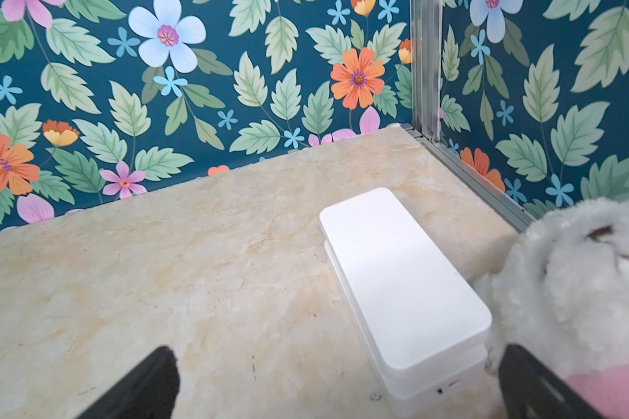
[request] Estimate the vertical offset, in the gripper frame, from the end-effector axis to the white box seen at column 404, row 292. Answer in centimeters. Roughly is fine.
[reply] 7 centimetres down
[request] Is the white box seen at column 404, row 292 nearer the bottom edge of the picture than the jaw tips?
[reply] No
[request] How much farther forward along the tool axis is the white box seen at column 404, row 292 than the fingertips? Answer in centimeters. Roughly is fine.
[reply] 10 centimetres
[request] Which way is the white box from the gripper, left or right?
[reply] Right
